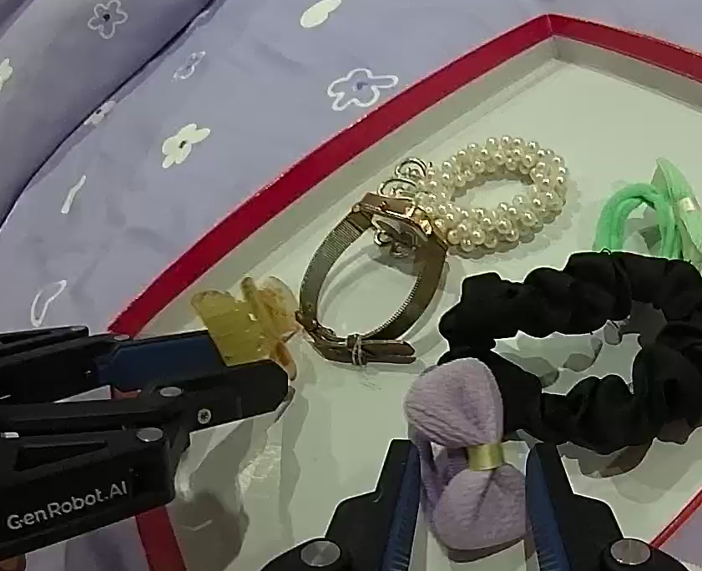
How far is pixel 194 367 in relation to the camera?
196mm

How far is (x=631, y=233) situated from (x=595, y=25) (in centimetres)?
13.3

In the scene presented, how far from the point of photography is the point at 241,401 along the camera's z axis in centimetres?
16.7

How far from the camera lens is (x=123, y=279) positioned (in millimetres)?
288

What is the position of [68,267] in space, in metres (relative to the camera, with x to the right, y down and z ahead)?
(-0.207, -0.016, 0.332)

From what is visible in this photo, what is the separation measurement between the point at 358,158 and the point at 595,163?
0.366ft

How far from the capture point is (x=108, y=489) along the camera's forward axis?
104 mm

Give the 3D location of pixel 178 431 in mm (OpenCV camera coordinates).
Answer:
(-49, 38, 132)

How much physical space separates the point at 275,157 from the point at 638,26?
211 mm

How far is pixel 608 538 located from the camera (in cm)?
7.4

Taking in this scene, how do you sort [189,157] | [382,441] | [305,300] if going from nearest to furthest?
[382,441], [305,300], [189,157]

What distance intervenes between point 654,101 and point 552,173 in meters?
0.07

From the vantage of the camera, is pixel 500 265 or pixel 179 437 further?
pixel 500 265

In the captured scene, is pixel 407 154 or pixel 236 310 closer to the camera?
pixel 236 310

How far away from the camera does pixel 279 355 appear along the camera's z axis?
19.0cm

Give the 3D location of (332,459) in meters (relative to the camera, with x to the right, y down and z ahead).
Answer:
(-0.007, 0.057, 0.163)

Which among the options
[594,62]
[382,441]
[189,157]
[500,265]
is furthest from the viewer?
[189,157]

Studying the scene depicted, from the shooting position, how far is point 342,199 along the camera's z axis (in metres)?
0.24

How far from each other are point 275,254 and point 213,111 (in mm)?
178

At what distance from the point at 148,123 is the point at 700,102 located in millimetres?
405

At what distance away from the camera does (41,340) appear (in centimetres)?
17.7

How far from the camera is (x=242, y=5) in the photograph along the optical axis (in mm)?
476

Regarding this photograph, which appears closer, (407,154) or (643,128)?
(643,128)
